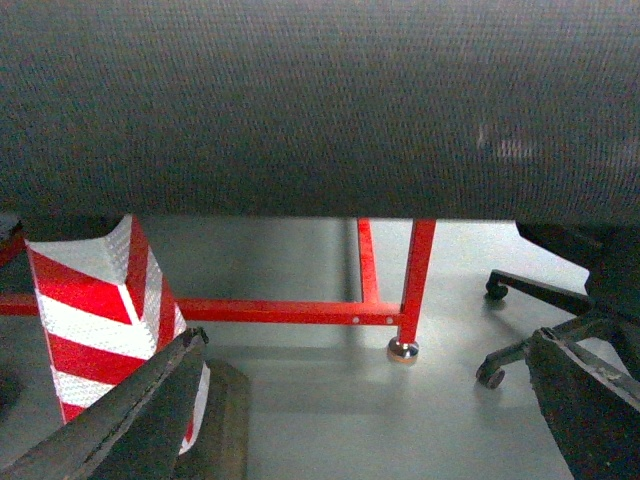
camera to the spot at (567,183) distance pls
Roughly 12.3 cm from the viewpoint.
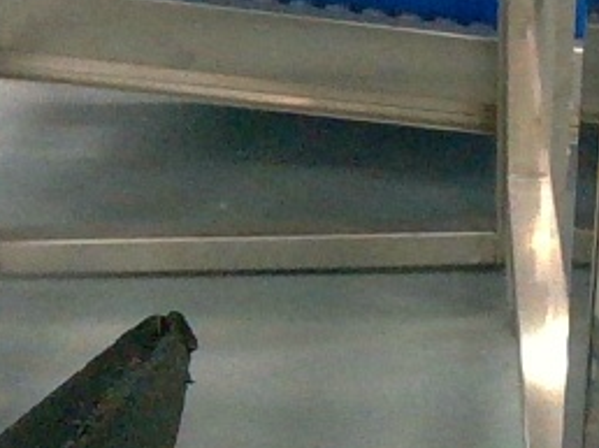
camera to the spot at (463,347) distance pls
Roughly 91.2 cm from the viewpoint.
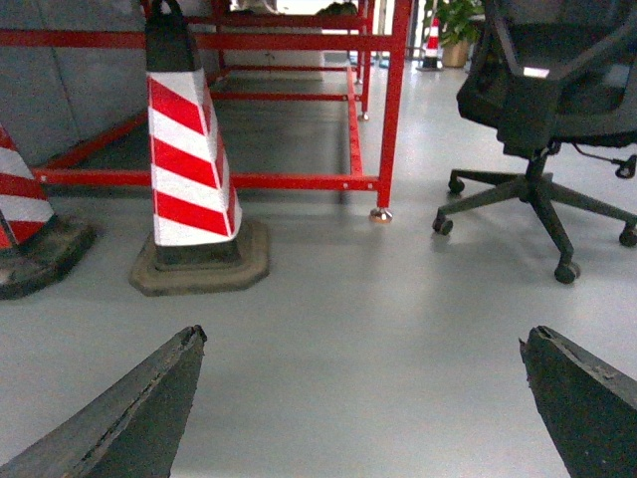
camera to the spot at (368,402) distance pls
Roughly 76.6 cm from the viewpoint.
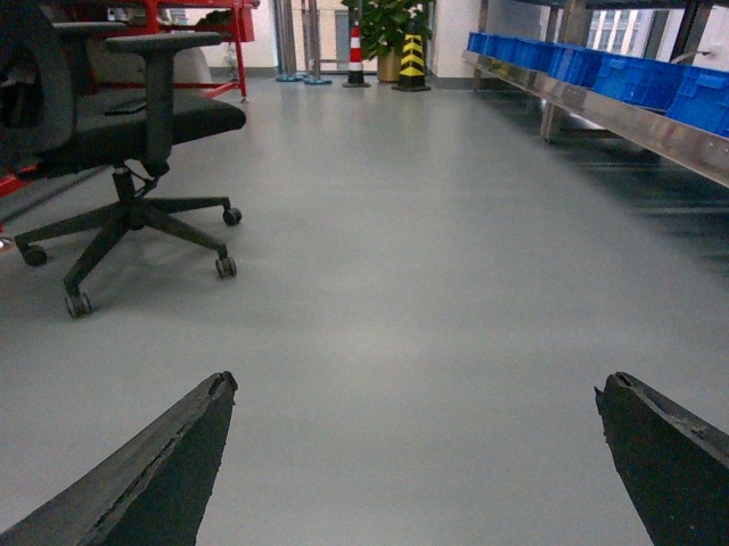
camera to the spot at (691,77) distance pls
Roughly 133.9 cm from the viewpoint.
